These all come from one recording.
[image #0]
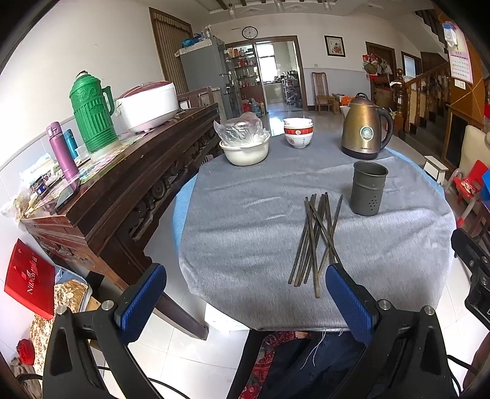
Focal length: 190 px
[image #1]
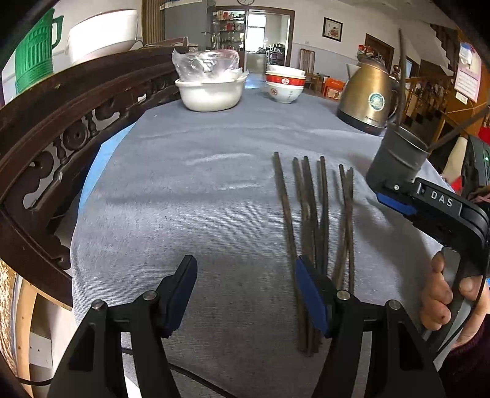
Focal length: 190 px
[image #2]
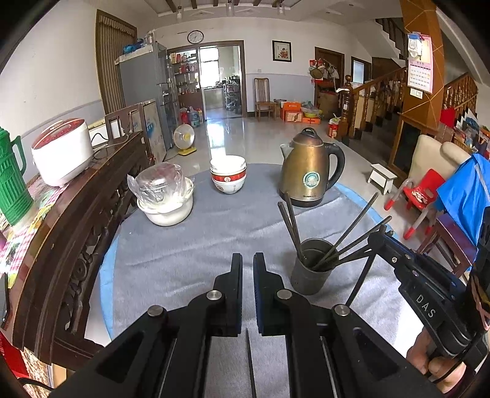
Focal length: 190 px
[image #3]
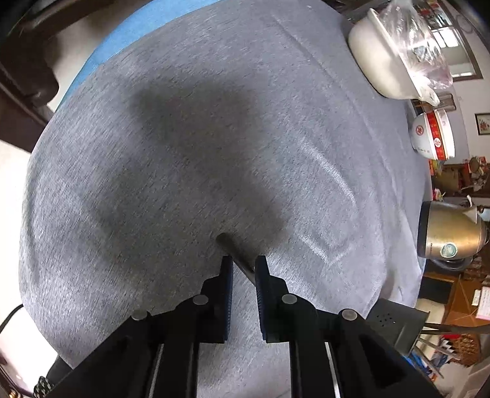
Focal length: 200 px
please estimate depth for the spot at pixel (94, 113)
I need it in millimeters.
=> 78 millimetres
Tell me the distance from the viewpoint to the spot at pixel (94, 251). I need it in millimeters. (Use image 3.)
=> 79 millimetres
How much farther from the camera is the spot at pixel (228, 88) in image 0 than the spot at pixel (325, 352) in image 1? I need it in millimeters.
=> 2577 millimetres
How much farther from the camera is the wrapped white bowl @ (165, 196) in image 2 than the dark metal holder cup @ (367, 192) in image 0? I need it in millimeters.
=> 137 millimetres
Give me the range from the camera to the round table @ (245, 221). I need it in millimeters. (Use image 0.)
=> 427 millimetres
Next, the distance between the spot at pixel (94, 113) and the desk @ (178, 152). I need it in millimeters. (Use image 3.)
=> 57 millimetres
